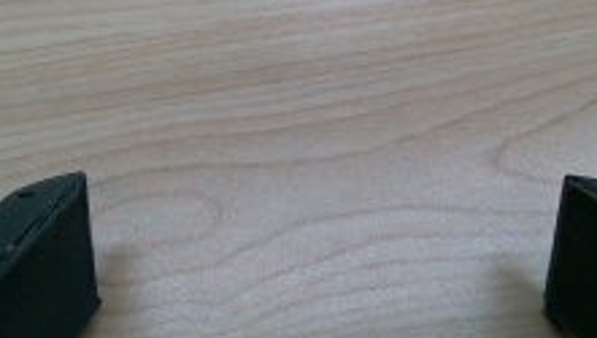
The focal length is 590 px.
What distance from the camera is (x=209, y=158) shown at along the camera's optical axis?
0.376 ft

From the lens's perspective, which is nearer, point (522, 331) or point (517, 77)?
point (522, 331)

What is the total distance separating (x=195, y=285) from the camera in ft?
0.336

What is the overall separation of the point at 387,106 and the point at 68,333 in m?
0.075

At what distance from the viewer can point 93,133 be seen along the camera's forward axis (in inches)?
4.58

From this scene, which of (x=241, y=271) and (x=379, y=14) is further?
(x=379, y=14)

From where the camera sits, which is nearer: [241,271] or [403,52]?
[241,271]

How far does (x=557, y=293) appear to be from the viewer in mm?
96

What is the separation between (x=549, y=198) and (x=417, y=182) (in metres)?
0.025

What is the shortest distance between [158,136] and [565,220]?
2.94 inches

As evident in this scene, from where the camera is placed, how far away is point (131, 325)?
0.098m

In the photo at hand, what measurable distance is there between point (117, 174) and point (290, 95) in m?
0.039

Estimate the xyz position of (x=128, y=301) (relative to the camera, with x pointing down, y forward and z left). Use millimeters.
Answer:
(23, 100, 30)

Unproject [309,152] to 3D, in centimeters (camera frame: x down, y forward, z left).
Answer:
(-0.3, 11.6, -0.2)

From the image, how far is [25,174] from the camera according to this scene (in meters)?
0.112

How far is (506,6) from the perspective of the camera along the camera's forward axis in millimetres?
138

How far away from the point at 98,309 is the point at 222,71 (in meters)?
0.055

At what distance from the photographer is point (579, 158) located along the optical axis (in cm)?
11.9

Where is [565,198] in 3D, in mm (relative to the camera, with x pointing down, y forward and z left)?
(4, 87, -39)

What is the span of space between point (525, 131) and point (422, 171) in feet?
0.079

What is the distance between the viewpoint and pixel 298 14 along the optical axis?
13.4 centimetres
